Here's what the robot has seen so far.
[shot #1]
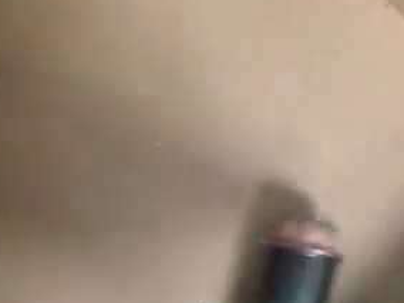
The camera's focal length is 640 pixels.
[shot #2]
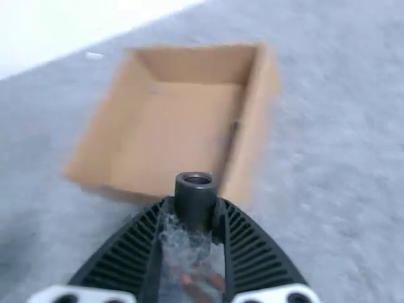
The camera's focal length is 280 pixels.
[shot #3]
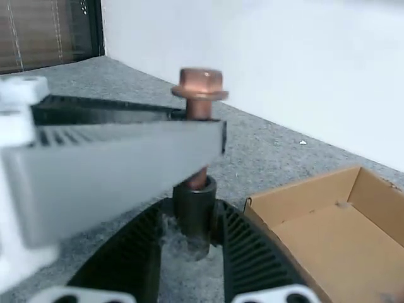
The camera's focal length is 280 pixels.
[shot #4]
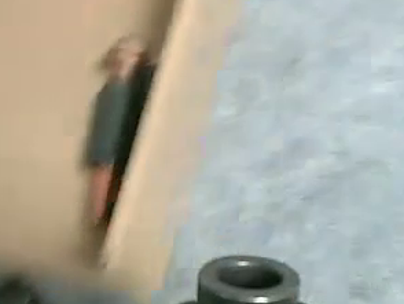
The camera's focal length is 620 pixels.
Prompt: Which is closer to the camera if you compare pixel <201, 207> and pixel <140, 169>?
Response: pixel <140, 169>

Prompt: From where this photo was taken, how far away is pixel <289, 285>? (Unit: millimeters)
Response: 110 mm

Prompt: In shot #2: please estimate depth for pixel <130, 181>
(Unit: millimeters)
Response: 279 mm

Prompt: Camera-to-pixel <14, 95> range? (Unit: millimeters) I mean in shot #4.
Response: 283 mm

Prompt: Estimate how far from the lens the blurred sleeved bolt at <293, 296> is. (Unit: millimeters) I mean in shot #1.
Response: 159 mm

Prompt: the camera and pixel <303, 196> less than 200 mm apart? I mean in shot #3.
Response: no

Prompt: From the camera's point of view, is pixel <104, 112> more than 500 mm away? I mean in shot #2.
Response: no

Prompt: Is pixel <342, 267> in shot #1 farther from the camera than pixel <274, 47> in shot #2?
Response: no

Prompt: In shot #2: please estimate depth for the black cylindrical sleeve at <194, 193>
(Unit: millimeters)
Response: 109 mm

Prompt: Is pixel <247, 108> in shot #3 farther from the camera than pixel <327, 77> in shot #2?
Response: yes

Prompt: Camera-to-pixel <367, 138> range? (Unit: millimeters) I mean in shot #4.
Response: 243 mm

